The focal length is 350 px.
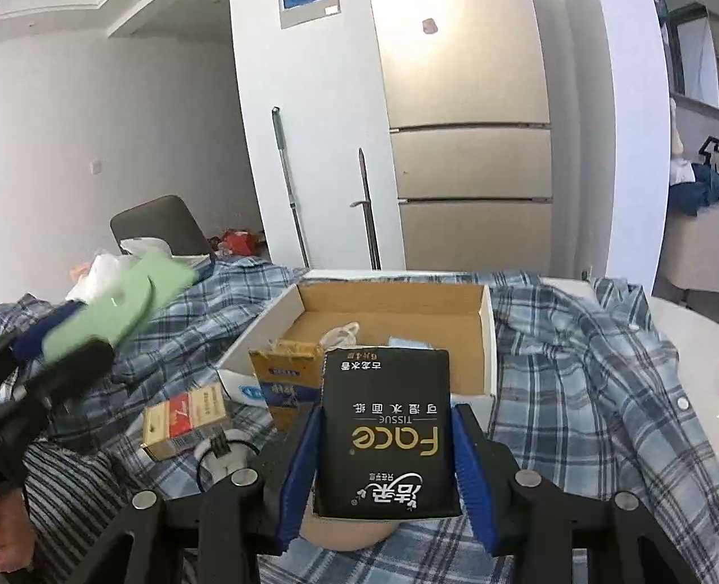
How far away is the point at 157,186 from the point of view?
2.466m

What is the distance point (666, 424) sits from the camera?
0.160m

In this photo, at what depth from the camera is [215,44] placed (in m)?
2.731

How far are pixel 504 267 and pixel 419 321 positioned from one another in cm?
85.5

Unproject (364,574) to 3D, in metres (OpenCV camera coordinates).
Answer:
(0.000, 0.163, 0.153)

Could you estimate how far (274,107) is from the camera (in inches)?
63.98

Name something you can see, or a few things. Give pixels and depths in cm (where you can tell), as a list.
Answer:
- box [488, 340]
- tissue pack [385, 436]: 10.5 cm

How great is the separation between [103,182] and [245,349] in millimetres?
2601

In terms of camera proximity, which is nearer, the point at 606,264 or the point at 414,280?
the point at 414,280

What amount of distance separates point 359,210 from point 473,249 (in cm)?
77.6

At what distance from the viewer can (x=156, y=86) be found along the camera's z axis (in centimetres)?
226.2

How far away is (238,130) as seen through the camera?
324.5 centimetres

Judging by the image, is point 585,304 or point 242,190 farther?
point 242,190

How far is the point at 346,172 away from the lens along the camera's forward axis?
5.524ft

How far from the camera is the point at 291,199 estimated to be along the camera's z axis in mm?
1835

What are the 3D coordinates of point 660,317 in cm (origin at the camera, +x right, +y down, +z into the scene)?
(38.8, 2.2, 32.4)

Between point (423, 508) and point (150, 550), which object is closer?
point (150, 550)

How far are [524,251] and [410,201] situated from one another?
1.386 ft
